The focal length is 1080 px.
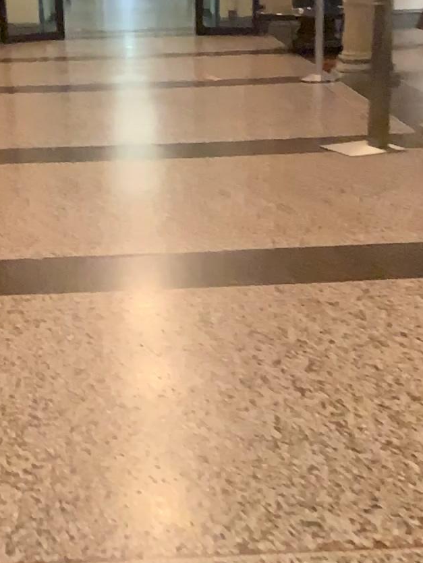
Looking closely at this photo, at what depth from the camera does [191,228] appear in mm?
4908

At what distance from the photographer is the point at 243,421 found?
297 cm

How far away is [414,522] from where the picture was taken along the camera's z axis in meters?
2.44

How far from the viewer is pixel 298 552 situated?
7.61ft

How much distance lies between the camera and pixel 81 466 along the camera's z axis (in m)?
2.73

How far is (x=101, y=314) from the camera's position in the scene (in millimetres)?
3862

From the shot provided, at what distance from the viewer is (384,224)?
494 cm

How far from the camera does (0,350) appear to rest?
3544mm
